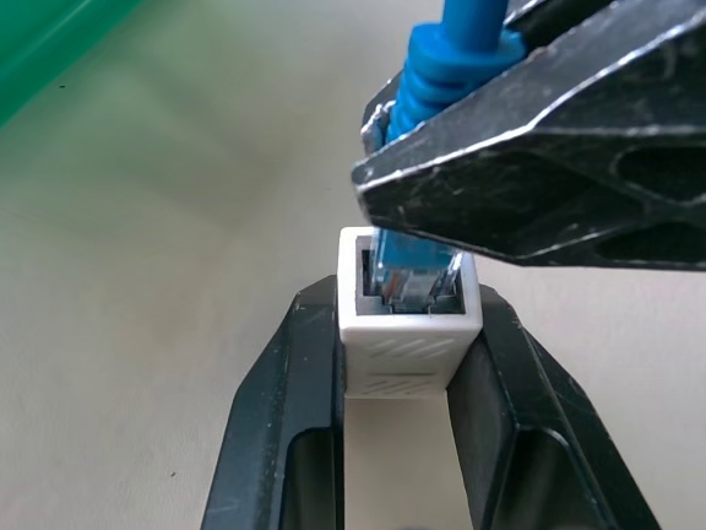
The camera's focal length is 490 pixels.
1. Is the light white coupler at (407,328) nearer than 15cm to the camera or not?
Yes.
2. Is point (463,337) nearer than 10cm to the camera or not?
Yes.
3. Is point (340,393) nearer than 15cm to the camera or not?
Yes.
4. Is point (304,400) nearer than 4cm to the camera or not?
No.
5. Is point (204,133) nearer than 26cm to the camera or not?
Yes.
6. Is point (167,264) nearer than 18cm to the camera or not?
Yes.
